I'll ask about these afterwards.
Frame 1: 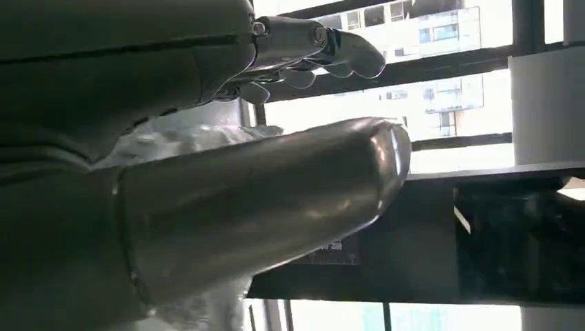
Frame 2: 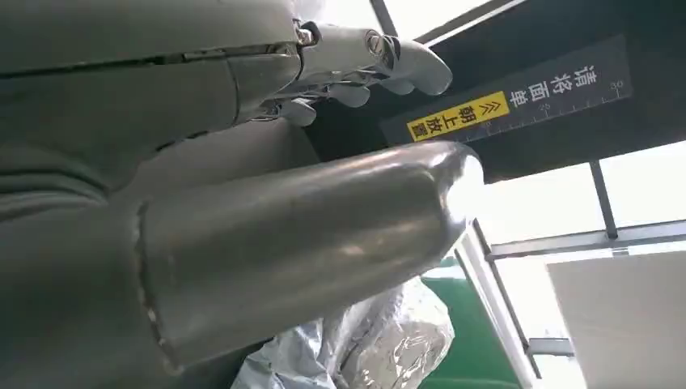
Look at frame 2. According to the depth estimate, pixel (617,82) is 21.8cm from the camera.
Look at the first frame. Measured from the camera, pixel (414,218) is 28.1cm away.
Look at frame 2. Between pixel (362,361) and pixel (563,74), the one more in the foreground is pixel (563,74).
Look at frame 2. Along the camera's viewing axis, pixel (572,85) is 22.8cm out.
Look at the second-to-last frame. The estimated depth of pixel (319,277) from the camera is 31.0cm.
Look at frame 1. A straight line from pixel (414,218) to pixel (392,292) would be 7.9cm long.
